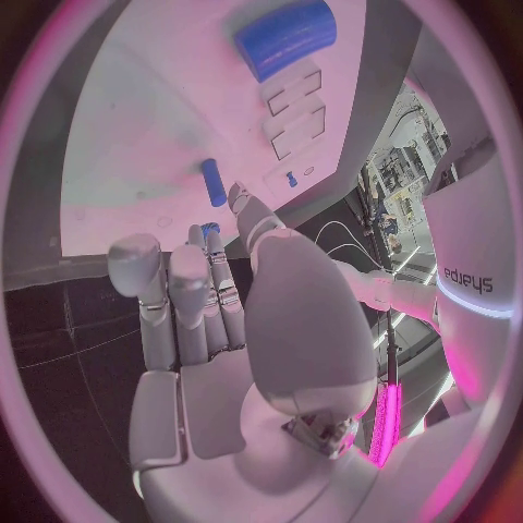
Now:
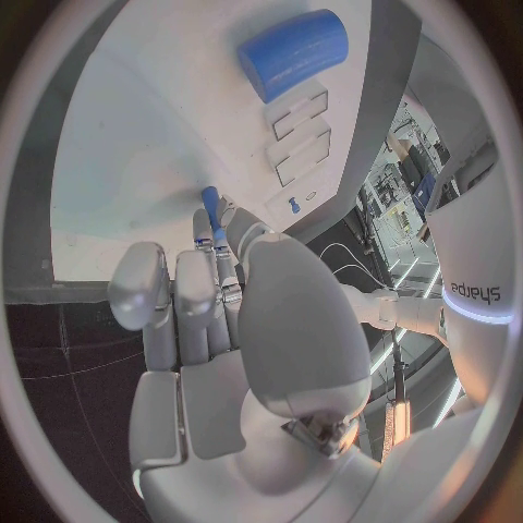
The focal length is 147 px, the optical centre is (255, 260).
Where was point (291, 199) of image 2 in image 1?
[289, 173]
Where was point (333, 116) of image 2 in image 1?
[327, 94]
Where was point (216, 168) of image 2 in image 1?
[216, 142]
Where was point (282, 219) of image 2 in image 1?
[281, 193]
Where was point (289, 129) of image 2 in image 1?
[284, 105]
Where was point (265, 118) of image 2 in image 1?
[260, 95]
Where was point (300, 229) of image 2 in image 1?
[299, 205]
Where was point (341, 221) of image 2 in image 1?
[342, 200]
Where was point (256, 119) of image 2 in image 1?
[252, 97]
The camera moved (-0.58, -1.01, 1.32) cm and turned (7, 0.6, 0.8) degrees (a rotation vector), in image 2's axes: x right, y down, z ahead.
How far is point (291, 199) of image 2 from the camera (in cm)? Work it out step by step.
Match in image 1: (289, 173)
Lens distortion: too large to triangulate
Depth by eye ≈ 22.8 cm
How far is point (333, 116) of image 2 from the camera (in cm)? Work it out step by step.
Match in image 1: (327, 94)
Lens distortion: too large to triangulate
Depth by eye ≈ 12.1 cm
